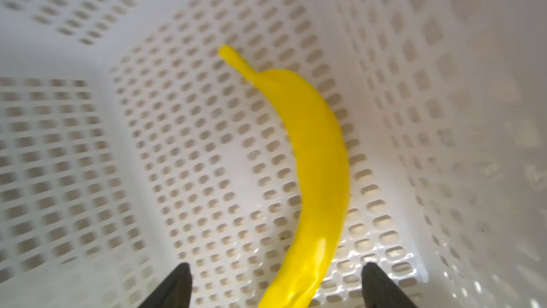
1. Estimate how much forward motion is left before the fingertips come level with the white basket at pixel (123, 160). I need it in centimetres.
Approx. 11.6 cm.
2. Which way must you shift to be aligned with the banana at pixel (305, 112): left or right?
Right.
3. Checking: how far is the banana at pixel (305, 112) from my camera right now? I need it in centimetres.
Approx. 14.8 cm.
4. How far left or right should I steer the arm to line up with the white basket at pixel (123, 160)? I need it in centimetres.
Left by 13.8 cm.
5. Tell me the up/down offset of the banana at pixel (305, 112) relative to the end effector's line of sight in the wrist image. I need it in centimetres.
Up by 4.1 cm.
